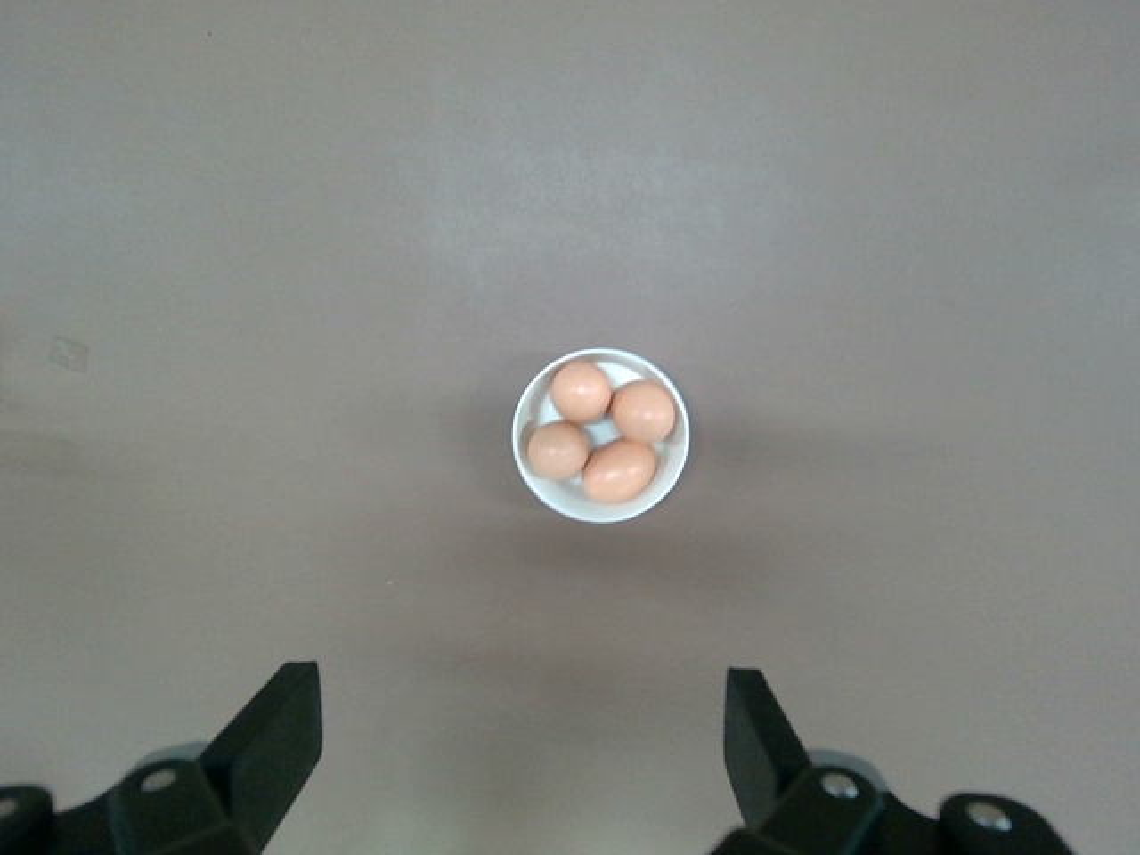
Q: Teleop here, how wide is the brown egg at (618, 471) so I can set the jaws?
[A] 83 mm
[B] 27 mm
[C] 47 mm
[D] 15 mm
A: C
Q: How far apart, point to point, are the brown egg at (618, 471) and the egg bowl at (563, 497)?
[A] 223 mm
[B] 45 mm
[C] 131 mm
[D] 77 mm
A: B
